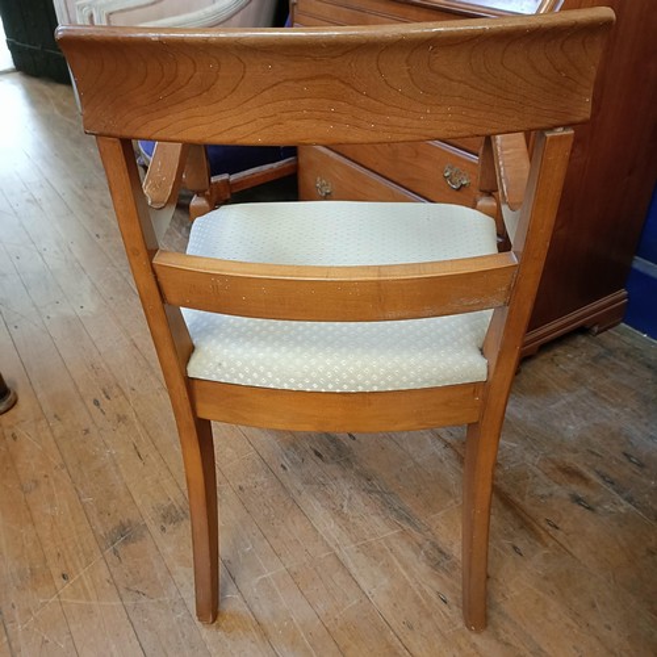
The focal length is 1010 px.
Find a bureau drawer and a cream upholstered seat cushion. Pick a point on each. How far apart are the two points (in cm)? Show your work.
Bureau drawer: pixel (422, 168), depth ~ 188.0 cm
Cream upholstered seat cushion: pixel (340, 340), depth ~ 128.3 cm
Difference across the image ~ 35.1 cm
Depth difference = 188.0 - 128.3 = 59.7 cm
Straight-line distance = sqrt(difference across the image**2 + depth difference**2) = sqrt(35.1**2 + 59.7**2) = 69.3 cm
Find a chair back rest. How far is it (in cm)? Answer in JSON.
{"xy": [338, 79], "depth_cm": 97.8}
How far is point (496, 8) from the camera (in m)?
1.568
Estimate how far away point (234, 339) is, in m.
1.284
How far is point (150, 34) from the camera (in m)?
0.961
